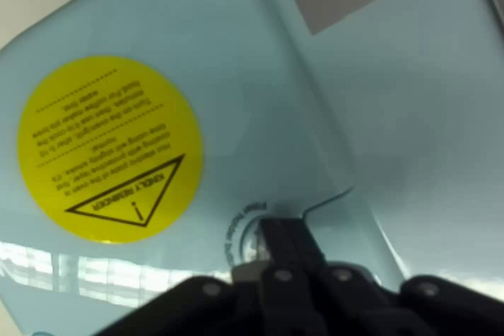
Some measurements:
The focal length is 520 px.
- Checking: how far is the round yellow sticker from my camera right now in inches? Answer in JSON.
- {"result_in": 7.1}
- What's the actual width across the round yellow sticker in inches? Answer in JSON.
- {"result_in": 2.6}
